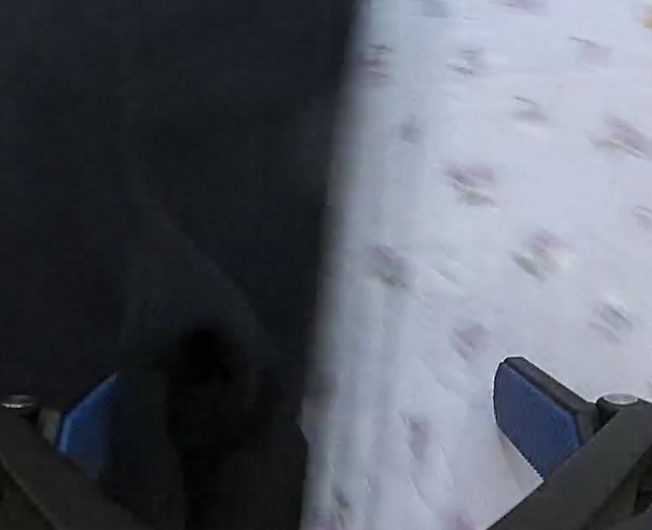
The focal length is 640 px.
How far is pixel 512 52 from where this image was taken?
194mm

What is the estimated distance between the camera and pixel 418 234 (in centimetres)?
18.0

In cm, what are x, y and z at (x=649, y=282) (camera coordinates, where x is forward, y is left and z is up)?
(15.2, -8.5, -0.6)

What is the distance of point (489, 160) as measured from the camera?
18.2cm

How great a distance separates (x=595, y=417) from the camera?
93 millimetres

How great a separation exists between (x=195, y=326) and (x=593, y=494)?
85 millimetres

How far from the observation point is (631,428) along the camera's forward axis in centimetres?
8.1

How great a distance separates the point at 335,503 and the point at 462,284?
0.068 meters

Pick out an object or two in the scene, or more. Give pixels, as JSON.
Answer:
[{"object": "garment", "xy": [78, 131]}]

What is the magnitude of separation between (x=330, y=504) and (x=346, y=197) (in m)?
0.091

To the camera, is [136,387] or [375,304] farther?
[375,304]

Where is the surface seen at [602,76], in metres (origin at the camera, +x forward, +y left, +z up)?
(0.180, -0.088, 0.058)

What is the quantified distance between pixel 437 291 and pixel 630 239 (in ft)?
0.182

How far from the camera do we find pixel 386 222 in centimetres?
18.5

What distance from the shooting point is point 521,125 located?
18.2 cm

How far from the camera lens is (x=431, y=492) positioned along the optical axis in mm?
150

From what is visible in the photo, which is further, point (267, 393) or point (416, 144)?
point (416, 144)
